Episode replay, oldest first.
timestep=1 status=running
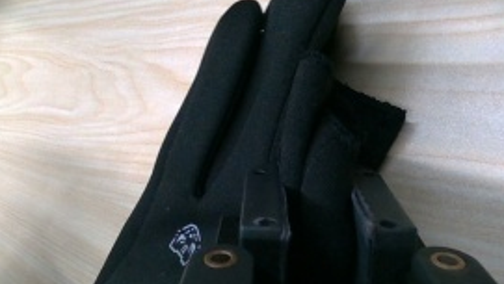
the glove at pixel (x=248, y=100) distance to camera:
4.6 inches
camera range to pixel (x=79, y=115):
9.5 inches
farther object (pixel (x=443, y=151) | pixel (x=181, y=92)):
Pixel (x=181, y=92)
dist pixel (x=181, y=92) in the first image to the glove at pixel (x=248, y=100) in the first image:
3.1 inches
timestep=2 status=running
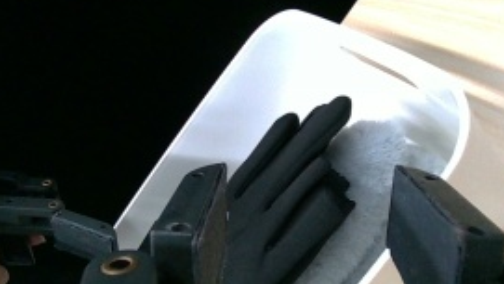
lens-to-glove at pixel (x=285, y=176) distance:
8.8 inches
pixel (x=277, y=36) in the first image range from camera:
4.2 inches
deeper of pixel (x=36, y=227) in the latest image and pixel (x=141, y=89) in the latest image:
Pixel (x=141, y=89) in the latest image
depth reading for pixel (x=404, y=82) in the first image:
4.8 inches
